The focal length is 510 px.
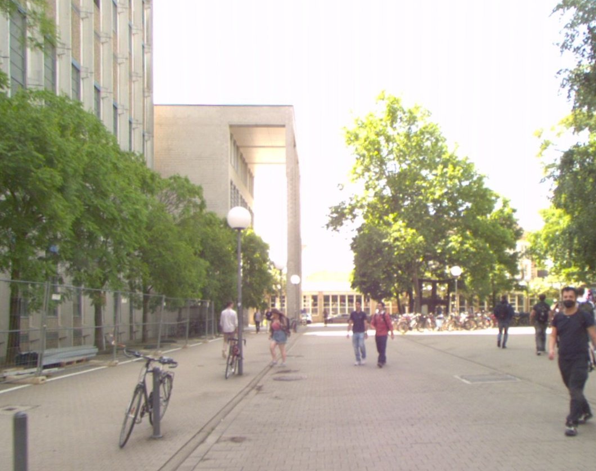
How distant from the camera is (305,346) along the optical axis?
2251 cm

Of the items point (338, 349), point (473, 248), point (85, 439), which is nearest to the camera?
point (85, 439)

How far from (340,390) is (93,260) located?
7888 mm

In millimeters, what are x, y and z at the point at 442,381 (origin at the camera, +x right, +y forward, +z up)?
(3247, 10818, -3220)

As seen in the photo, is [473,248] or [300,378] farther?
[473,248]

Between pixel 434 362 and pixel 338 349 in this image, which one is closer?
pixel 434 362

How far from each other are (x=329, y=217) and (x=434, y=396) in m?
35.4

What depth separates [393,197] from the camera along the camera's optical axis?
44308 mm

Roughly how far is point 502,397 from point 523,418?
5.32 ft

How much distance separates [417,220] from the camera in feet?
130

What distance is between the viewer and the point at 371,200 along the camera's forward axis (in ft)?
136

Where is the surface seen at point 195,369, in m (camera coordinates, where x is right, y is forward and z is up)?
(-2.77, 14.06, -3.70)

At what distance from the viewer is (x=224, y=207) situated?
4479cm

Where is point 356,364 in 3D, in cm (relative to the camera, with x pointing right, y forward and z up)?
(164, 1343, -349)

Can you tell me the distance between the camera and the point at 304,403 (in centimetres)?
895

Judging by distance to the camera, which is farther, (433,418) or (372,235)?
(372,235)

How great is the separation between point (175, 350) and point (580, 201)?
14830 mm

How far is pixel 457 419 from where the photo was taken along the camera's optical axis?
712 centimetres

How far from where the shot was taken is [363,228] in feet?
147

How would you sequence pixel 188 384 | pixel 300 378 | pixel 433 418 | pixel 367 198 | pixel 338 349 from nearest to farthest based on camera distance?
1. pixel 433 418
2. pixel 188 384
3. pixel 300 378
4. pixel 338 349
5. pixel 367 198

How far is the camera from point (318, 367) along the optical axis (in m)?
14.5

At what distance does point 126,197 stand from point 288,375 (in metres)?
6.81

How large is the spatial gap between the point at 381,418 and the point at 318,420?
0.98 metres
